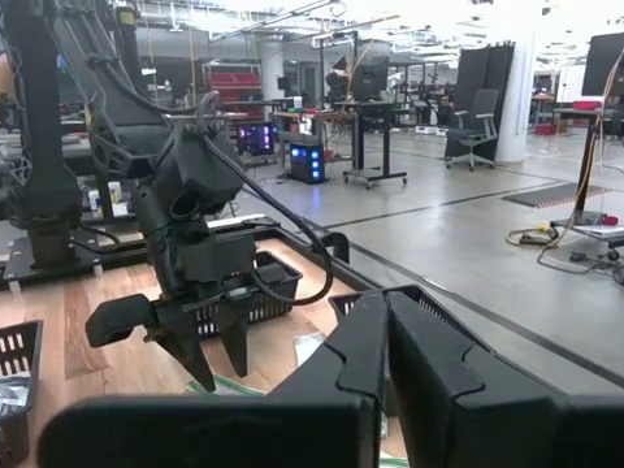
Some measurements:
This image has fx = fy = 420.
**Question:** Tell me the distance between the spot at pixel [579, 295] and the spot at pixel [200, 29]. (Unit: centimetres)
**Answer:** 434.5 cm.

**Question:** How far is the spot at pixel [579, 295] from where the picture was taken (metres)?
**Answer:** 2.053 m.

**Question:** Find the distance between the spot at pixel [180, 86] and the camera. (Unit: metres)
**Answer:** 4.475 m.

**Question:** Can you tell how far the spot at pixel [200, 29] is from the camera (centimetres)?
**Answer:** 452.3 cm.

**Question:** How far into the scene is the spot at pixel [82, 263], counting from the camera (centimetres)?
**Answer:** 69.8 cm.

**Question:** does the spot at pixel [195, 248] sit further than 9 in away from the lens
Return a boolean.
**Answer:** True

